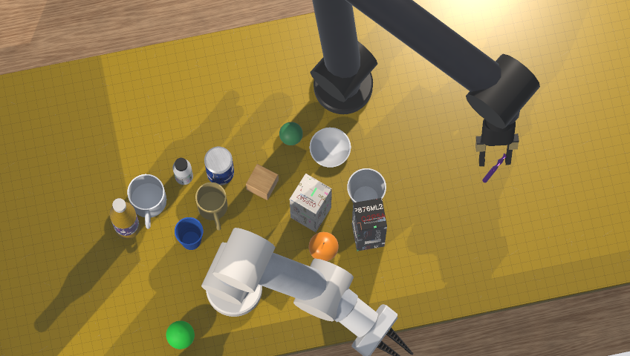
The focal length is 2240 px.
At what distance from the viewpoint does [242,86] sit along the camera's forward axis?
213.20 inches

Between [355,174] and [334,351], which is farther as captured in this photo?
[334,351]

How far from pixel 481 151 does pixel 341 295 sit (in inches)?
17.94

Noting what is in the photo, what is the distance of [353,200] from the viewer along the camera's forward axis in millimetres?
5229

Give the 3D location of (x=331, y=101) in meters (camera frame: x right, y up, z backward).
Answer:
(0.040, 0.185, -5.369)

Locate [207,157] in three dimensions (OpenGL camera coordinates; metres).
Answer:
(-0.252, 0.048, -5.246)

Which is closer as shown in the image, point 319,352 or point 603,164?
point 603,164

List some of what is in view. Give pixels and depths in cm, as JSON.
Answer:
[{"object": "block", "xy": [262, 182], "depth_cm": 529.8}, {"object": "mug", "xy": [147, 196], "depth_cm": 534.4}]

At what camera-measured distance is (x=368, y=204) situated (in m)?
5.117

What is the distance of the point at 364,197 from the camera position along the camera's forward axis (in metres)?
5.343

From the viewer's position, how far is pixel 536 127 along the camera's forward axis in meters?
5.389

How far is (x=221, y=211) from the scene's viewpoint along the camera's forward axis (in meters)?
5.283

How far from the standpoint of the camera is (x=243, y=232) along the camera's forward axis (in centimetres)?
486.3

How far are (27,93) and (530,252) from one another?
126.9 centimetres

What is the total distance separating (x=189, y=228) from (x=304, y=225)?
27.2 cm

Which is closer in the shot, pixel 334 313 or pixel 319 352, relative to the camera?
pixel 334 313

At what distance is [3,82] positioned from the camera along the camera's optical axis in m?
5.419

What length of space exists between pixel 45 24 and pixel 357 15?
1.163 metres
